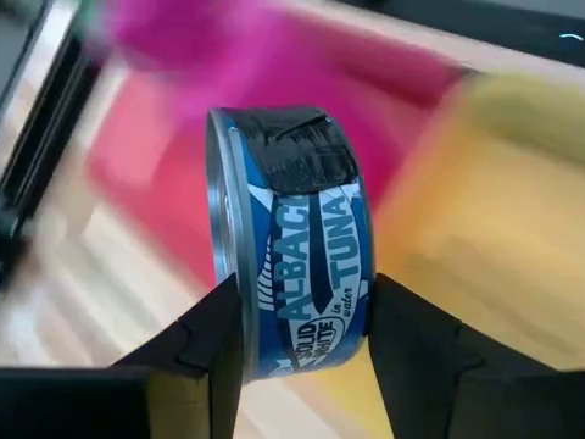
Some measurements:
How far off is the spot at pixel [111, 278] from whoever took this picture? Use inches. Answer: 16.0 inches
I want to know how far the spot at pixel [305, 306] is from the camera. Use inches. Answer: 3.5 inches
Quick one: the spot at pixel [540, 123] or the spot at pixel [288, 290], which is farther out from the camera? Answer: the spot at pixel [540, 123]
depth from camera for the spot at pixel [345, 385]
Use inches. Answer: 11.0 inches
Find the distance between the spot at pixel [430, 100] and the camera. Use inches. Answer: 11.1 inches
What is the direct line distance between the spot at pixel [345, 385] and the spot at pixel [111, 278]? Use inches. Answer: 10.6 inches
